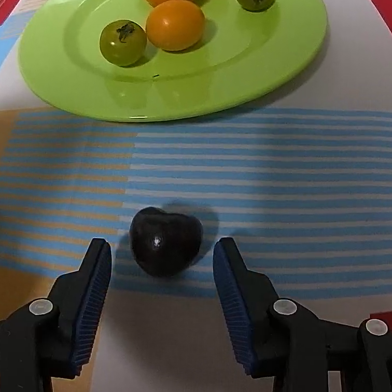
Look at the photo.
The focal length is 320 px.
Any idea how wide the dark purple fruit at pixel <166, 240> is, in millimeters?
27 mm

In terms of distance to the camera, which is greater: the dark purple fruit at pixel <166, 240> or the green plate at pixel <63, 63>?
the green plate

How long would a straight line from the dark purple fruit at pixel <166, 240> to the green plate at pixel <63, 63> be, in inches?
5.5 in

